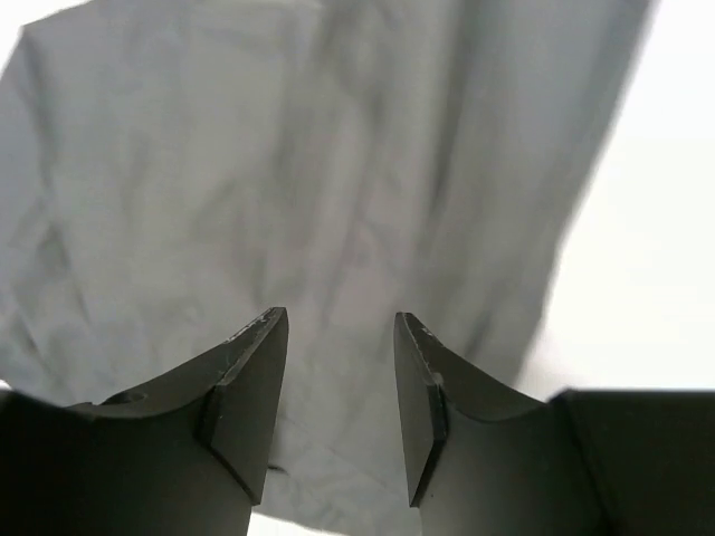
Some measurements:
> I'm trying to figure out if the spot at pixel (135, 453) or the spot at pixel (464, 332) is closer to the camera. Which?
the spot at pixel (135, 453)
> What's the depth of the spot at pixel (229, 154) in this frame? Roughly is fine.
0.33m
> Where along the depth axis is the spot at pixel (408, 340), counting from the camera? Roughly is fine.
0.12m
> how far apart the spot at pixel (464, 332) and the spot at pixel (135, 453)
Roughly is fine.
0.26m
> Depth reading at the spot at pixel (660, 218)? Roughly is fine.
0.26m
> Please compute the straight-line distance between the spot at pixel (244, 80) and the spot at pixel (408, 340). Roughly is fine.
0.28m
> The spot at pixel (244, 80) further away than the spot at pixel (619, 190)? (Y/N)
Y
